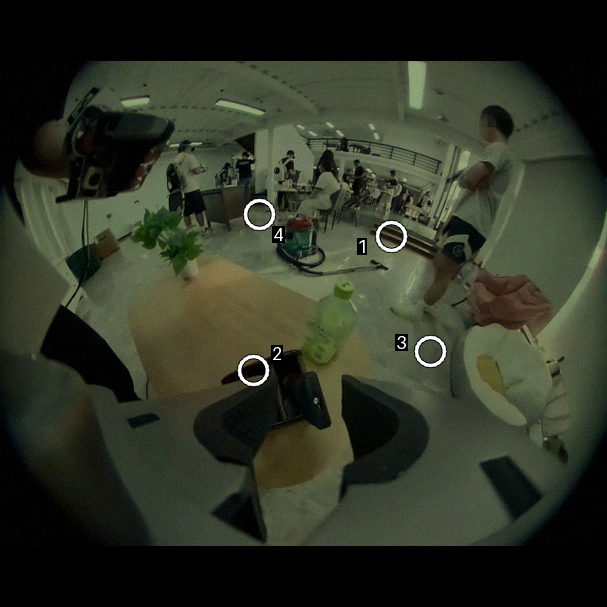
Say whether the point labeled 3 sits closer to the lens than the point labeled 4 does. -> yes
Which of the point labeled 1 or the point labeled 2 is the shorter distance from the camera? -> point labeled 2
